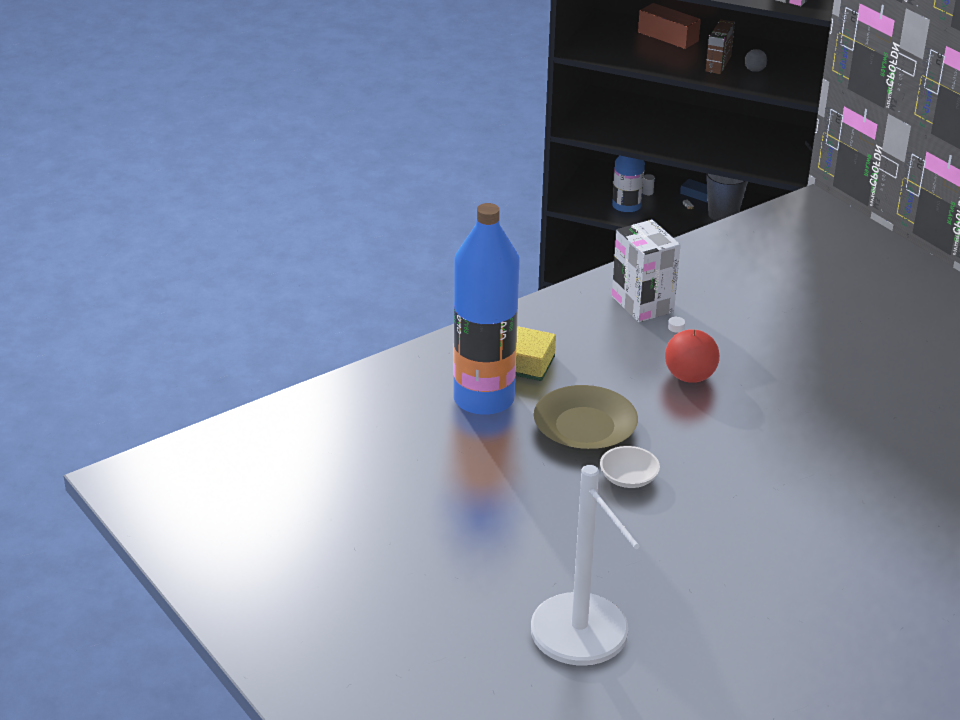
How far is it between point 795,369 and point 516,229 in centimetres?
176.2

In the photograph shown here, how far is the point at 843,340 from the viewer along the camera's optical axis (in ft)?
8.830

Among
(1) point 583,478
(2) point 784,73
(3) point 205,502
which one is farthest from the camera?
(2) point 784,73

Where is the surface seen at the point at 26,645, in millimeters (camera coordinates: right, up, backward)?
(-799, -503, -3160)

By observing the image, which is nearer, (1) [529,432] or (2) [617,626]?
(2) [617,626]

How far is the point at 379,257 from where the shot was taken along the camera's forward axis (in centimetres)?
420.8

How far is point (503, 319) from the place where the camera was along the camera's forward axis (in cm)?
244.2

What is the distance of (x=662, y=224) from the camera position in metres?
3.660

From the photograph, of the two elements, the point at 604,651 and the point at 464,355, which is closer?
the point at 604,651

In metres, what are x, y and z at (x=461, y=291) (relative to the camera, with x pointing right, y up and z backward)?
(-0.025, 0.093, -2.426)

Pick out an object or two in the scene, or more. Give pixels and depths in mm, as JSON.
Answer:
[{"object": "bottle", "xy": [485, 317], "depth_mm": 2431}, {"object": "box", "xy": [645, 270], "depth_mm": 2667}]

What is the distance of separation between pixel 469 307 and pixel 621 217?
4.282ft

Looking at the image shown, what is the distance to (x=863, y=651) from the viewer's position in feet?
7.090

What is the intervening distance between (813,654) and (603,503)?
1.207 feet

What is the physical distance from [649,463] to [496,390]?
242 millimetres

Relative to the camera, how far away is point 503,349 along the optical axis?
2472mm

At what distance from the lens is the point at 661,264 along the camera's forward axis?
267.6 centimetres

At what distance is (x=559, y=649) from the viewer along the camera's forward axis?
2.136 m
